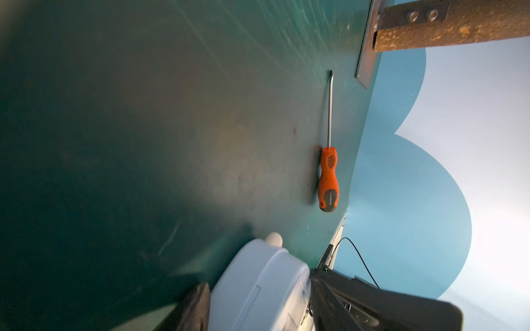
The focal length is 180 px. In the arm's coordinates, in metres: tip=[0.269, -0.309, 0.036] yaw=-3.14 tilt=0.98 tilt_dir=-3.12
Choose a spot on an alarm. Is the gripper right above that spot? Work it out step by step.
Alarm: pixel (257, 292)
Going straight down, the gripper lands at: (261, 283)
Offset right in the picture ≈ -0.005 m
Offset up in the picture ≈ 0.000 m
Picture right, in the arm's axes = (cos(yaw), sin(yaw)) = (cos(-3.14), sin(-3.14)) = (-1.000, -0.002)
Picture up, in the arm's axes = (-sin(yaw), cos(yaw)) = (0.002, -1.000)
Move = offset right × picture right + offset up × picture up = -0.005 × (-1.000, -0.002) + 0.000 × (0.002, -1.000) = (0.005, 0.000) m
Target = tip + move = (0.269, -0.309) + (0.005, 0.000) = (0.274, -0.309) m
Length of the move = √(0.005² + 0.000²) = 0.005 m
Lined up (within 0.02 m)? 0.005 < 0.02, so yes
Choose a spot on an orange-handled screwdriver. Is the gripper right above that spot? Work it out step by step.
Orange-handled screwdriver: pixel (328, 177)
Going straight down, the gripper lands at: (261, 283)
Offset right in the picture ≈ 0.153 m
Offset up in the picture ≈ -0.008 m (measured in the arm's xy plane; from this camera angle, the point appears above the landing spot)
Picture right, in the arm's axes = (cos(yaw), sin(yaw)) = (cos(-3.14), sin(-3.14)) = (-1.000, -0.002)
Picture up, in the arm's axes = (-sin(yaw), cos(yaw)) = (0.002, -1.000)
Move = offset right × picture right + offset up × picture up = 0.153 × (-1.000, -0.002) + (-0.008) × (0.002, -1.000) = (-0.153, 0.008) m
Target = tip + move = (0.269, -0.309) + (-0.153, 0.008) = (0.116, -0.301) m
Length of the move = √((-0.153)² + 0.008²) = 0.153 m
Lined up (within 0.02 m)? 0.153 ≥ 0.02, so no
